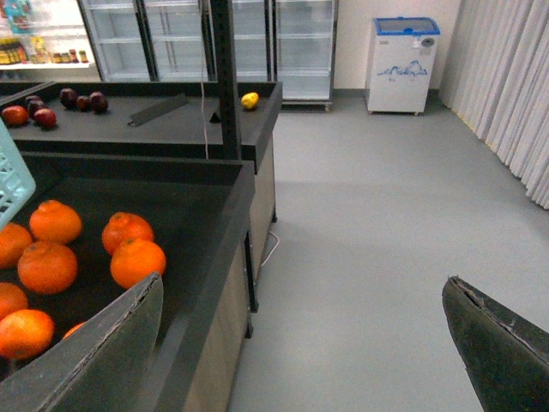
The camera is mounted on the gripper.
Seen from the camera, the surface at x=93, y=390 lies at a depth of 0.068 meters.
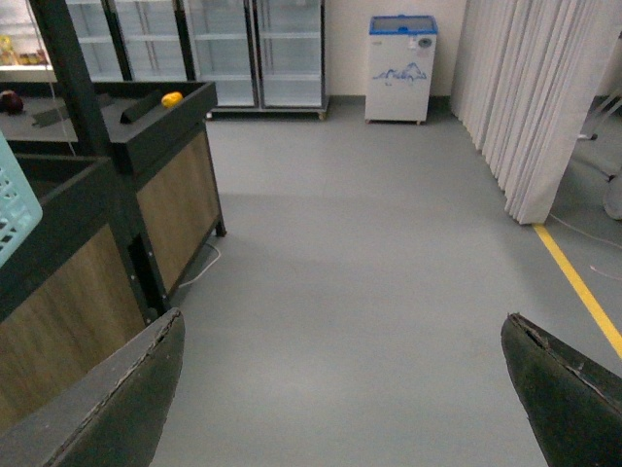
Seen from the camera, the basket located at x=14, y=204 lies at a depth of 0.532 meters.
